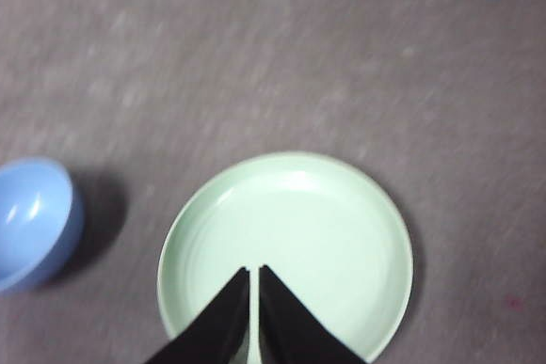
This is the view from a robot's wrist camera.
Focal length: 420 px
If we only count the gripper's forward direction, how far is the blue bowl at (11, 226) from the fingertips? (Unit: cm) 28.8 cm.
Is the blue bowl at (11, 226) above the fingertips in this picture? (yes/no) Yes.
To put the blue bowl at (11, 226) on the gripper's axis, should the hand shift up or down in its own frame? Down.
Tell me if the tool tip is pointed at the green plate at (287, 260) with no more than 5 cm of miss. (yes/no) No.
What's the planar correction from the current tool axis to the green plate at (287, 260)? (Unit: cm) Right 2.9 cm, down 12.0 cm.
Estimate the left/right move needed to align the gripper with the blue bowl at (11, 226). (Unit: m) Left 0.248 m.
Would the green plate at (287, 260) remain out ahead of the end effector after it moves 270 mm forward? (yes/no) No.
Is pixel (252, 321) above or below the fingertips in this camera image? Below.
